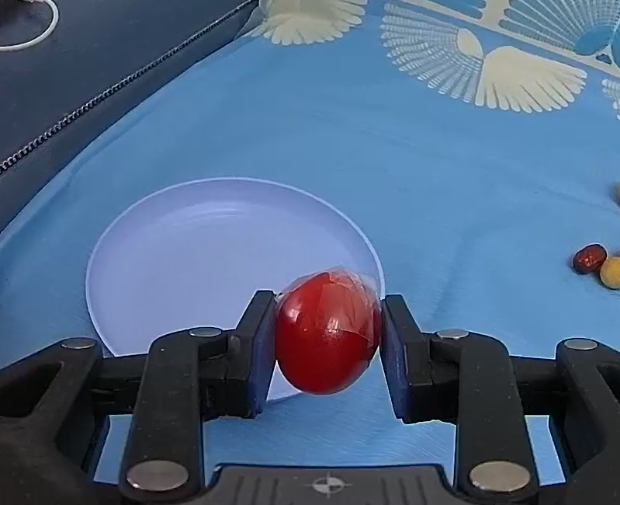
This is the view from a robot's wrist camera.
Depth of point 332,25 from the viewer, in cm?
Answer:
71.3 cm.
Depth of point 163,269 from the viewer, in cm?
Answer:
40.3 cm.
Depth of point 576,282 from the viewer, in cm?
Answer:
42.8 cm.
Depth of point 240,449 from the viewer, in cm?
Answer:
31.9 cm.
Depth of point 214,370 from the viewer, in cm?
Answer:
10.0 cm.
Depth of point 233,45 from the viewer, in cm?
Answer:
64.7 cm.
How far apart, point to point, are point 163,269 and point 240,449, in cm?
Answer:
14.6 cm.
What depth would a depth sensor at the camera report for point 421,12, in cm?
Answer:
69.7 cm.
